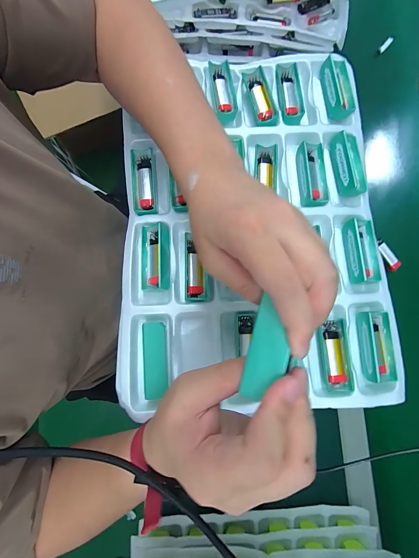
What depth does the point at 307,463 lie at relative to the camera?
13.6 centimetres

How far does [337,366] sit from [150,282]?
0.762ft

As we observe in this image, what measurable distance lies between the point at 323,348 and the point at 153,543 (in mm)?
313

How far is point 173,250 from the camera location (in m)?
0.317

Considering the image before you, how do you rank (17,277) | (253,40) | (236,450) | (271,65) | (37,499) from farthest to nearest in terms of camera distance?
(253,40), (271,65), (37,499), (17,277), (236,450)

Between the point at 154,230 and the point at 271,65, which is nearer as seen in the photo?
the point at 154,230

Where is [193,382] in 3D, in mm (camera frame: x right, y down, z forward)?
(-11, 71, 180)

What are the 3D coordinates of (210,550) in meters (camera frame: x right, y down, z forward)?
(0.001, 0.317, 0.309)

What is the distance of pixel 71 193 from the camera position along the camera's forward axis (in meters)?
0.258

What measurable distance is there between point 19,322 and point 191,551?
32.6 centimetres

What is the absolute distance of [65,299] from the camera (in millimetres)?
268

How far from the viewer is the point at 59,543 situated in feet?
0.881

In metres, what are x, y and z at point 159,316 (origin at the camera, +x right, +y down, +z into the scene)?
(-0.057, 0.042, 0.300)

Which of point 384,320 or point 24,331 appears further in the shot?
point 384,320

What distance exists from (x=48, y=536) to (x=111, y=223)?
1.125 ft

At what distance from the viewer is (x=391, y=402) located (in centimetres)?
29.1

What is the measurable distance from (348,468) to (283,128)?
503 mm

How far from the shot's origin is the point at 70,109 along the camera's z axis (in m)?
0.897

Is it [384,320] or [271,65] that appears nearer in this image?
[384,320]

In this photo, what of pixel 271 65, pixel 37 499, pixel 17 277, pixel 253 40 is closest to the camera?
pixel 17 277

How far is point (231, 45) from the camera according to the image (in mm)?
464

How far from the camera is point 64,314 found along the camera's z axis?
267mm

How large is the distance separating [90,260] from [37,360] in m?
0.117
